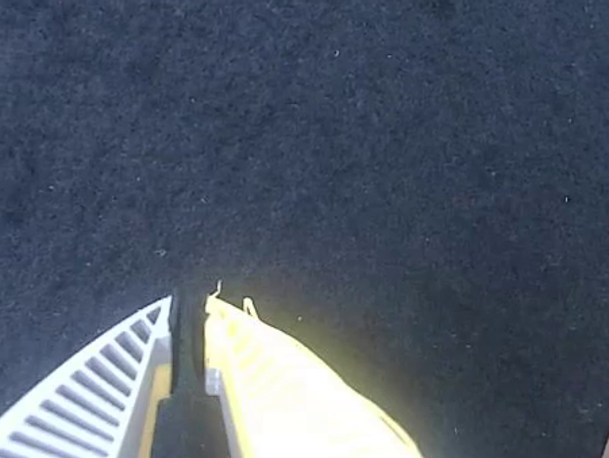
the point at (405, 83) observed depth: 20.3 cm
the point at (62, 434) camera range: 9.1 cm
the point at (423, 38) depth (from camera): 21.1 cm
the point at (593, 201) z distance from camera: 20.6 cm
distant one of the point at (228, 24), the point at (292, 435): the point at (228, 24)
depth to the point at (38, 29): 17.6 cm
